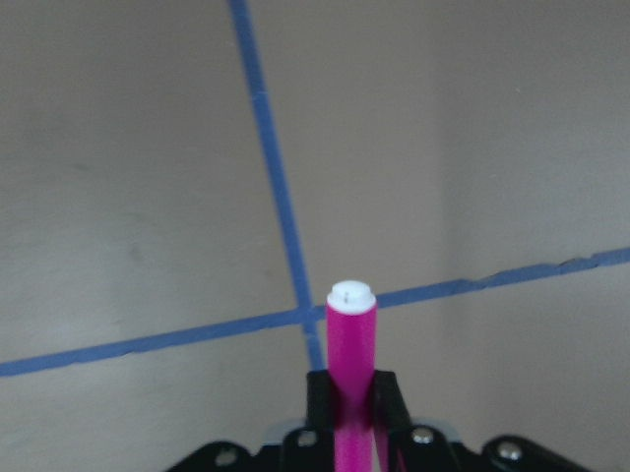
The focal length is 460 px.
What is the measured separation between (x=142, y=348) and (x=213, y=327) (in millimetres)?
48

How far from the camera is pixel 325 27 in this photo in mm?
263

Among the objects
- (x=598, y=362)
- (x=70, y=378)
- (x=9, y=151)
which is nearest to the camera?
(x=9, y=151)

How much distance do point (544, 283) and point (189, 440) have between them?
0.27m

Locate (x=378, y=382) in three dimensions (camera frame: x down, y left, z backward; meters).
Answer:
(0.045, -0.019, -0.141)

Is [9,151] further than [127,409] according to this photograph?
No

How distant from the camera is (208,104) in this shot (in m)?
0.27

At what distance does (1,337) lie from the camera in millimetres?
292

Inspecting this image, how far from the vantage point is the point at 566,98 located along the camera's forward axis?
0.28 meters

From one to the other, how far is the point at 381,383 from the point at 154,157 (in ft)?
0.66

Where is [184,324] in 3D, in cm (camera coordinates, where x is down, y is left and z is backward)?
(5.7, 8.6, -29.8)

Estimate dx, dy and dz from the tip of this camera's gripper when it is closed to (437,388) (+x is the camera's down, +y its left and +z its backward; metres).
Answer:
(0.050, -0.073, -0.161)

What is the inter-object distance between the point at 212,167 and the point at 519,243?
20.3cm

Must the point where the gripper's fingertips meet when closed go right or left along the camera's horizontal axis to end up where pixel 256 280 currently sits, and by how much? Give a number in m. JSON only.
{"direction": "left", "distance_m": 0.051}

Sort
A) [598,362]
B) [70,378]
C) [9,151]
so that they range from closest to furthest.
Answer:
[9,151] < [70,378] < [598,362]

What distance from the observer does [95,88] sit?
0.26 metres

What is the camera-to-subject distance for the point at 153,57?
0.26 meters

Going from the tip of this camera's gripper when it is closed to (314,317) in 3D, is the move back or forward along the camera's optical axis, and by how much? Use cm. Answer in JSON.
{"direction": "forward", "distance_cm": 14.3}

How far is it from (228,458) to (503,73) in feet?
0.87

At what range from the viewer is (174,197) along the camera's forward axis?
0.28 m

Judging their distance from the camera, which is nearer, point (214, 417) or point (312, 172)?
point (312, 172)

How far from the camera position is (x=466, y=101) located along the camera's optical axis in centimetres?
27.9

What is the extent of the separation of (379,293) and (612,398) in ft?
0.64

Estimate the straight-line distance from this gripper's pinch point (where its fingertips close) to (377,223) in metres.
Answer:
0.15

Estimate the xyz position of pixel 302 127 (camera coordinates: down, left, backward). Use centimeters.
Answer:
(-6.6, 0.9, -27.5)

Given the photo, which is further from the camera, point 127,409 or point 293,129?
point 127,409

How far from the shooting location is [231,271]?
29.2cm
